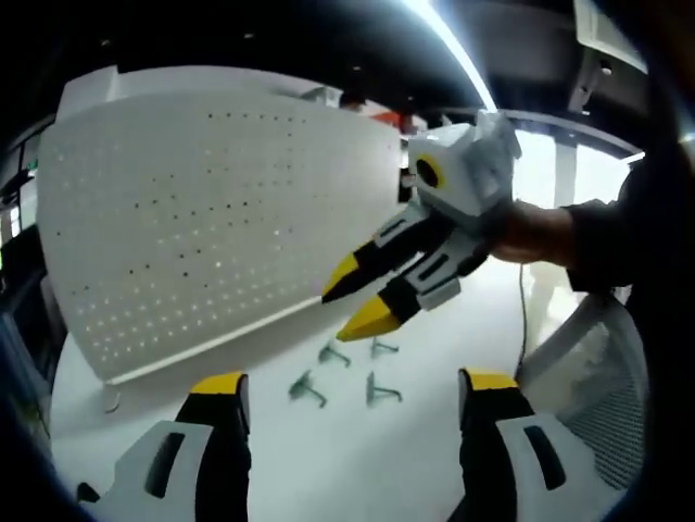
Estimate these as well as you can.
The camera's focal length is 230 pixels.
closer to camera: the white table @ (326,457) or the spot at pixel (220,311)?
Closer: the white table @ (326,457)

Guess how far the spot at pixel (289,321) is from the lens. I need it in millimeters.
Close to 384mm.

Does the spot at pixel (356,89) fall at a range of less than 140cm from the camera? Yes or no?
No

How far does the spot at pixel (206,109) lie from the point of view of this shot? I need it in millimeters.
It's about 201mm away.

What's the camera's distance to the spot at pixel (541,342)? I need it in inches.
The spot at pixel (541,342) sits about 12in away.

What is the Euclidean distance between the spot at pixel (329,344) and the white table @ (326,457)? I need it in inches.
Somewhere around 7in.

